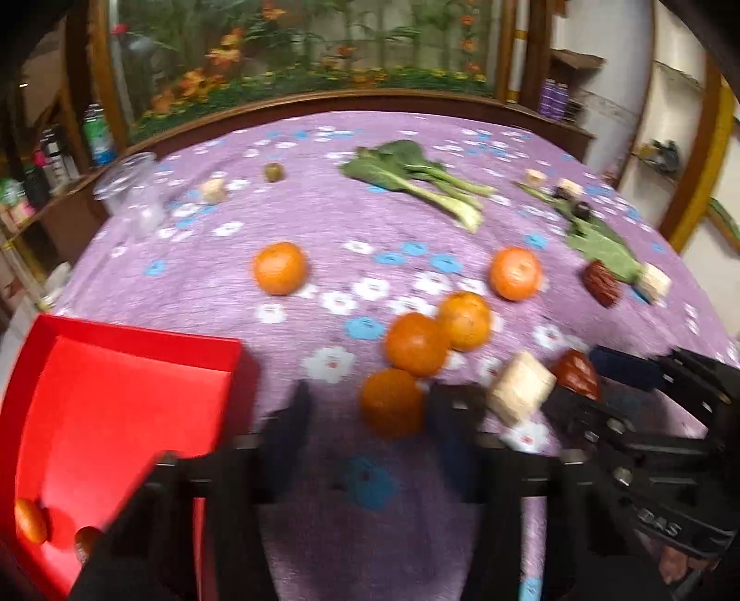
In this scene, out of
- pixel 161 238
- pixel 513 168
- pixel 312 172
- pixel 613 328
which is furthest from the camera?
pixel 513 168

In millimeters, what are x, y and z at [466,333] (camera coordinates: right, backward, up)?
(49, -138, -11)

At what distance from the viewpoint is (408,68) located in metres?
0.892

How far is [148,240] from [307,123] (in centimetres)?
35.9

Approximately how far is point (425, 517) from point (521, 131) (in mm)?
719

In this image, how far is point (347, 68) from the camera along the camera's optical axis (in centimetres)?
85.3

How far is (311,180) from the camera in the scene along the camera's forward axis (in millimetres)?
287

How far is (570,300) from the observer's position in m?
0.178

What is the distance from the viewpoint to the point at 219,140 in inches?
16.36

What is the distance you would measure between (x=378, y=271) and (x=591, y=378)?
0.490 ft

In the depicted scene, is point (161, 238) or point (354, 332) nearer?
point (354, 332)

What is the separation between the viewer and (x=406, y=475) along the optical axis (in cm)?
11.3

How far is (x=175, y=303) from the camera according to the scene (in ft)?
0.574

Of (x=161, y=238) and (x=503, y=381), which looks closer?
(x=503, y=381)

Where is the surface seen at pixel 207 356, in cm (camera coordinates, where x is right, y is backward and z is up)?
(-8.6, -13.2, -2.4)

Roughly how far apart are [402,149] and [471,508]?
1.103 feet

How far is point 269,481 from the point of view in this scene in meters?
0.066

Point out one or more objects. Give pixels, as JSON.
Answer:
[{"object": "red tray", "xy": [115, 416]}]
